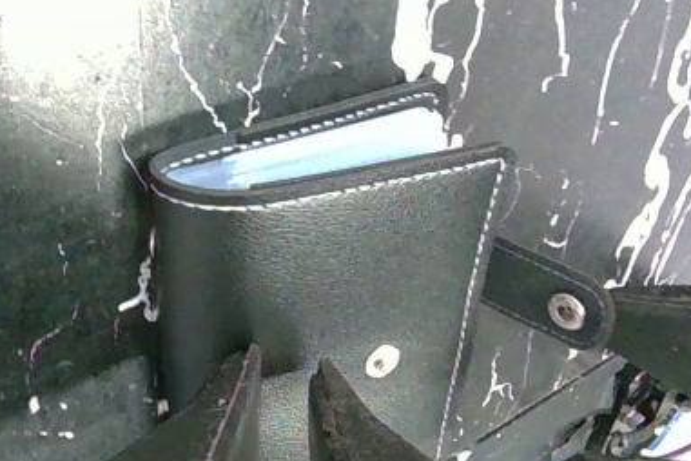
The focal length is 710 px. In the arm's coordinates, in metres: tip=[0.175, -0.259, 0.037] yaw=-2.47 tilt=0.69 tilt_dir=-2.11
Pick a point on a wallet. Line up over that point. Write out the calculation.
Wallet: at (340, 249)
Spot straight below the gripper: (275, 366)
Offset right in the image ≈ 0.015 m
Offset up in the image ≈ 0.024 m
Image right, in the arm's axes = (cos(yaw), sin(yaw)) = (cos(-2.47), sin(-2.47)) = (-0.783, -0.622)
Image up, in the arm's axes = (-sin(yaw), cos(yaw)) = (0.622, -0.783)
Move = offset right · image right + offset up · image up = 0.015 · (-0.783, -0.622) + 0.024 · (0.622, -0.783) = (0.003, -0.028) m
Target = tip + move = (0.175, -0.259) + (0.003, -0.028) = (0.178, -0.287) m
Distance to move = √(0.003² + (-0.028)²) = 0.028 m
Lined up to begin with (within 0.02 m)? 0.028 ≥ 0.02, so no
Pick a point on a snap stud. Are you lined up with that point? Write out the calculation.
Snap stud: at (385, 360)
Spot straight below the gripper: (275, 366)
Offset right in the image ≈ 0.028 m
Offset up in the image ≈ -0.010 m
Image right, in the arm's axes = (cos(yaw), sin(yaw)) = (cos(-2.47), sin(-2.47)) = (-0.783, -0.622)
Image up, in the arm's axes = (-sin(yaw), cos(yaw)) = (0.622, -0.783)
Move = offset right · image right + offset up · image up = 0.028 · (-0.783, -0.622) + (-0.010) · (0.622, -0.783) = (-0.028, -0.010) m
Target = tip + move = (0.175, -0.259) + (-0.028, -0.010) = (0.147, -0.269) m
Distance to move = √((-0.028)² + (-0.010)²) = 0.030 m
Lined up (within 0.02 m)? 0.030 ≥ 0.02, so no
